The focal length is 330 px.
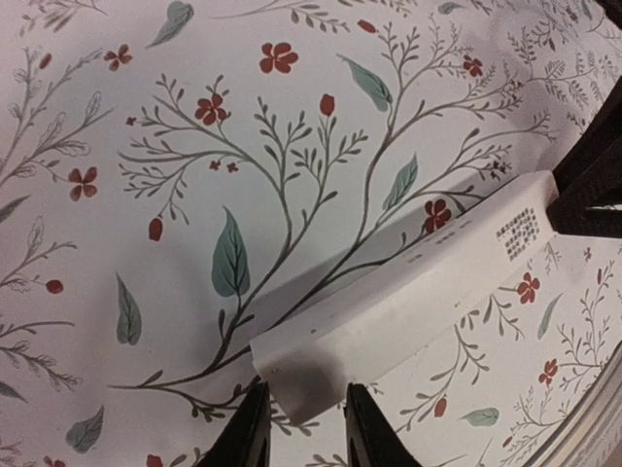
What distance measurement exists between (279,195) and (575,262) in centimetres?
18.6

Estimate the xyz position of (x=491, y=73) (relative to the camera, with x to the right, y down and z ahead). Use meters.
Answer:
(0.102, -0.086, 0.151)

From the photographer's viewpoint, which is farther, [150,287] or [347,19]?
[347,19]

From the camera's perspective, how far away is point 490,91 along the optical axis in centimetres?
15.0

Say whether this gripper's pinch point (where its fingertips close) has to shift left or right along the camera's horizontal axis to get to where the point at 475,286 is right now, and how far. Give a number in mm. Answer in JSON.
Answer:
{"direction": "right", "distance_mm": 62}

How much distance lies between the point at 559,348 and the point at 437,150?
5.83 inches

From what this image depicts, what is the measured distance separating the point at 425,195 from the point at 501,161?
53mm

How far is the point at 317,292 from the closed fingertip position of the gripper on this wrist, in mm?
43

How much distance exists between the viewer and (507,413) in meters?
0.145

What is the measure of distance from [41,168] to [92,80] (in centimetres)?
4.2

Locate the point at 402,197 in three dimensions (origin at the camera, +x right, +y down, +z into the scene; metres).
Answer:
(0.040, -0.013, 0.134)

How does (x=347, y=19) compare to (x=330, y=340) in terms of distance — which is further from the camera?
(x=347, y=19)

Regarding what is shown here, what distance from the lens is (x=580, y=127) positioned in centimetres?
17.0

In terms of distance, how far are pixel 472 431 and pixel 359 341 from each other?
11.0cm

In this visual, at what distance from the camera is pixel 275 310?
0.398ft

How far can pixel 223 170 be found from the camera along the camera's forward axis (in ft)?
0.391

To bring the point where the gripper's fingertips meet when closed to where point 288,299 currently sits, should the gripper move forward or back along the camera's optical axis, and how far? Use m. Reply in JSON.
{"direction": "forward", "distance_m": 0.030}

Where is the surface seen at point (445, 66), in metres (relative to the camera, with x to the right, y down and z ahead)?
(0.069, -0.082, 0.144)

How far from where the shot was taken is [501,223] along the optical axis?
11.6cm

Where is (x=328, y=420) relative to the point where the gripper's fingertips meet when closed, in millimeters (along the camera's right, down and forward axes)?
(8, 28, 31)

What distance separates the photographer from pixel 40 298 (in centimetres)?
10.0

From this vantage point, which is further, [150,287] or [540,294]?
[540,294]

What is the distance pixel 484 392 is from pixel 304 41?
191mm

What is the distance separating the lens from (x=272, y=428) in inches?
4.65

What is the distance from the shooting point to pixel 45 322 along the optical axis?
0.329 ft
